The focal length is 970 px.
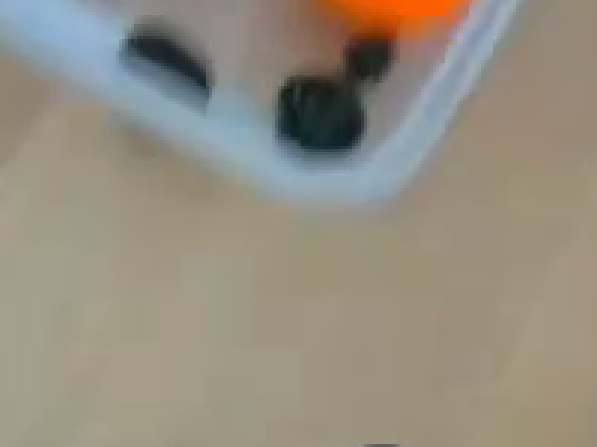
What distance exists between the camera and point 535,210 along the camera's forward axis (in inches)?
11.98

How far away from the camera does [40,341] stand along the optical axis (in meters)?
0.282

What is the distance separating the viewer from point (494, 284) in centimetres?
29.5

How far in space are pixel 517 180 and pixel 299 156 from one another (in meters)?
0.068

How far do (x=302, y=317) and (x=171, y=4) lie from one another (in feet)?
0.339

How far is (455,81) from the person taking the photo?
31.7cm

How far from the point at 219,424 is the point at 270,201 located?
0.067 metres

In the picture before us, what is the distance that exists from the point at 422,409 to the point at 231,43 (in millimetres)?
125

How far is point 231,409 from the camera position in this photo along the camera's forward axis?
278 mm

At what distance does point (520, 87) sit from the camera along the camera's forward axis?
12.50 inches

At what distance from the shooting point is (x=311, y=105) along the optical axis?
29.2 centimetres

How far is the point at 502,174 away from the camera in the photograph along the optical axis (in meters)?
0.307

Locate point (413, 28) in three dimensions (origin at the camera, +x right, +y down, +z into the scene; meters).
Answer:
(0.035, -0.058, 0.296)

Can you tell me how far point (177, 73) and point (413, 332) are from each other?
0.099 metres

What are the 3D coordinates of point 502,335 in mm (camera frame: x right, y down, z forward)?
(62, 34, 290)

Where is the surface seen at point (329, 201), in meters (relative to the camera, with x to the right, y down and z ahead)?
(0.010, -0.007, 0.299)

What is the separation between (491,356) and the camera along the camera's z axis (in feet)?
0.945

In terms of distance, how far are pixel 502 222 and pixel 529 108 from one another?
41 mm
